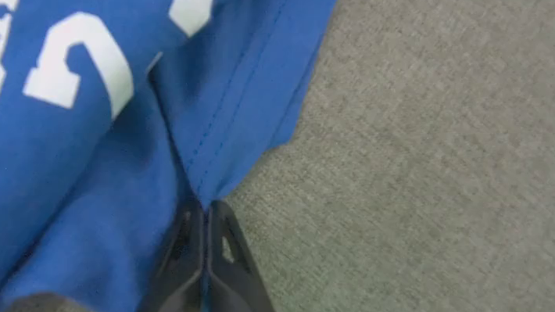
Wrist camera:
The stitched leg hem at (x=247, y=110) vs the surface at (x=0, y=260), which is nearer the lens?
the surface at (x=0, y=260)

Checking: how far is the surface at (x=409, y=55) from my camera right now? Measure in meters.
approximately 0.145 m

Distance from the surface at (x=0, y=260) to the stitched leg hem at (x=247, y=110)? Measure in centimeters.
approximately 7.2 cm

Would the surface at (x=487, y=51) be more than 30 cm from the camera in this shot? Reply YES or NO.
NO

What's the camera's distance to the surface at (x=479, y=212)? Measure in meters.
approximately 0.147 m

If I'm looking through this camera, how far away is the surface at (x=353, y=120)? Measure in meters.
approximately 0.133 m

